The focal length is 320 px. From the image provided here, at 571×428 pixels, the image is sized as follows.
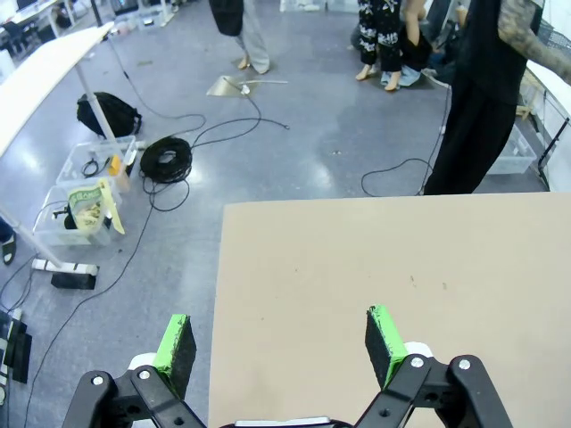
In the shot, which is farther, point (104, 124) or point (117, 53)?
point (117, 53)

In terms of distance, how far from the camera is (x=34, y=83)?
3.967 feet

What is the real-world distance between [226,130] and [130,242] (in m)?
1.008

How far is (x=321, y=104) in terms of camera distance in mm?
2286

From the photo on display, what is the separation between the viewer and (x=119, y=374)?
134.2 cm

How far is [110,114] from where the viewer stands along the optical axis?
2.127m

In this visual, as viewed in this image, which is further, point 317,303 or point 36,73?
point 36,73

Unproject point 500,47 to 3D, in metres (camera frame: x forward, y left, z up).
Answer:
(0.622, -0.554, 0.441)

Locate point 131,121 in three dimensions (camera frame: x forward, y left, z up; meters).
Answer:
(2.293, 1.214, 0.767)

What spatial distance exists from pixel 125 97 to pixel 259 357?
2950 millimetres

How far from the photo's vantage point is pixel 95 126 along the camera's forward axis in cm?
207.8

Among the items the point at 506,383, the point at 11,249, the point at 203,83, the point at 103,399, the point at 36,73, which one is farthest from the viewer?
the point at 203,83

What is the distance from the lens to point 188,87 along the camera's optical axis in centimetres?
261.5

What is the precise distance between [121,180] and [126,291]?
77.2 cm

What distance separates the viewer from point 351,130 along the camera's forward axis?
6.869 ft

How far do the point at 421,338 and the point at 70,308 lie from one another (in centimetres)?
187.9

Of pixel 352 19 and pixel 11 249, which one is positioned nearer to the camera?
pixel 11 249

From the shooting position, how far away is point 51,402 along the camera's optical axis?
1238mm

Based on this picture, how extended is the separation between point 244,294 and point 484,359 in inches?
15.88

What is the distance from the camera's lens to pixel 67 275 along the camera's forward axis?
5.429ft

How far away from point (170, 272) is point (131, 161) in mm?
952

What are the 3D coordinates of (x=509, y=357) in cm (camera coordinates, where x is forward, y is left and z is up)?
(39.9, -36.2, -22.3)

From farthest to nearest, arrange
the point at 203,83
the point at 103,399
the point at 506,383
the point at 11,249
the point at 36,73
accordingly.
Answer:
the point at 203,83, the point at 11,249, the point at 36,73, the point at 506,383, the point at 103,399
